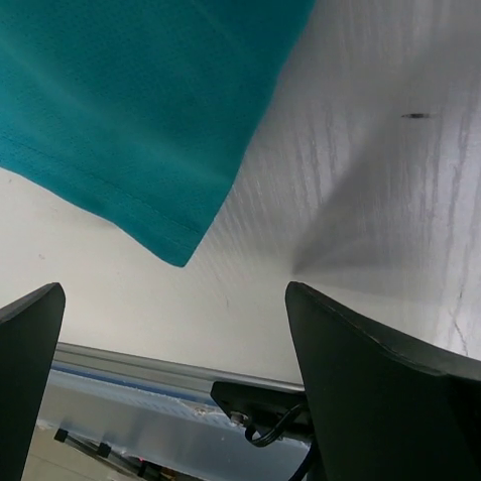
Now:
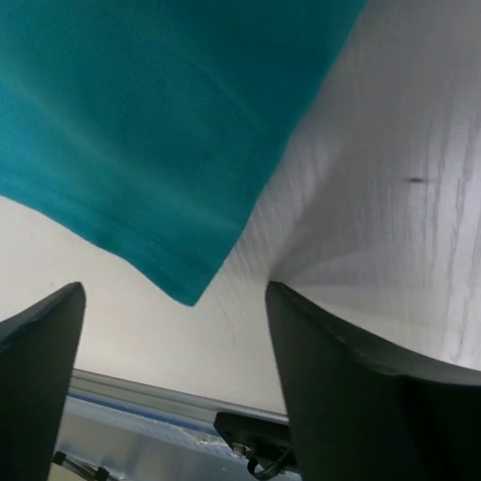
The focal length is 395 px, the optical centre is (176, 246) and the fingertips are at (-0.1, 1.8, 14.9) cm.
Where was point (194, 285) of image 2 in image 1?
[183, 245]
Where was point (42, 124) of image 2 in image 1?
[17, 74]
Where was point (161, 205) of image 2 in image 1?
[148, 161]
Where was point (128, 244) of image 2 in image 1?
[113, 204]
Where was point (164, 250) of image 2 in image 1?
[151, 209]
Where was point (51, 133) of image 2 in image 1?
[25, 84]
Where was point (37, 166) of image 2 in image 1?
[13, 123]
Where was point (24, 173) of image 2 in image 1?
[0, 132]
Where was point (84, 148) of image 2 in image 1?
[63, 100]
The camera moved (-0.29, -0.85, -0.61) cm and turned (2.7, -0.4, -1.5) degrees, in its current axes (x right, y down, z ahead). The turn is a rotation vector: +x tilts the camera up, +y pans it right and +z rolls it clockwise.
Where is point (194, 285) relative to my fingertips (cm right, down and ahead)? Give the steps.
Same point in image 1: (183, 245)
Lens distortion: small
Without the rotation = (183, 245) rotated by (-2.7, 0.4, 1.5) degrees = (186, 264)
Parallax in y = 264 − 285 = -21 px
Pixels from centre = 264 − 246 = 18 px
Depth = (focal length × move down − pixels from centre × move ahead) / parallax = (395 × (-0.85) − 18 × (-0.61)) / (-21) = (-335.75 − (-10.98)) / (-21) = -324.77 / (-21) = 15.5 cm
Right of the camera = (x − centre x) × depth / focal length = (194 − 176) × 15.5 / 395 = 0.7 cm
Down from the camera = (y − centre y) × depth / focal length = (285 − 246) × 15.5 / 395 = 1.5 cm
From the fingertips = (right, down, depth) − fingertips = (0.7, 1.5, 15.5) − (-0.1, 1.8, 14.9) = (0.8, -0.3, 0.6) cm
If I closed now, would that point be between the fingertips? maybe
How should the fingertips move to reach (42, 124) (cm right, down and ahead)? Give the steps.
Same point in image 1: (17, 74)
Lens distortion: small
Without the rotation = (17, 74) rotated by (-2.7, 0.4, 1.5) degrees = (27, 92)
Parallax in y = 92 − 124 = -32 px
Pixels from centre = 92 − 246 = -154 px
Depth = (focal length × move down − pixels from centre × move ahead) / parallax = (395 × (-0.85) − (-154) × (-0.61)) / (-32) = (-335.75 − 93.94) / (-32) = -429.69 / (-32) = 13.4 cm
Right of the camera = (x − centre x) × depth / focal length = (42 − 176) × 13.4 / 395 = -4.5 cm
Down from the camera = (y − centre y) × depth / focal length = (124 − 246) × 13.4 / 395 = -4.1 cm
From the fingertips = (right, down, depth) − fingertips = (-4.5, -4.1, 13.4) − (-0.1, 1.8, 14.9) = (-4.4, -5.9, -1.5) cm
If I closed now, would that point be between the fingertips? no
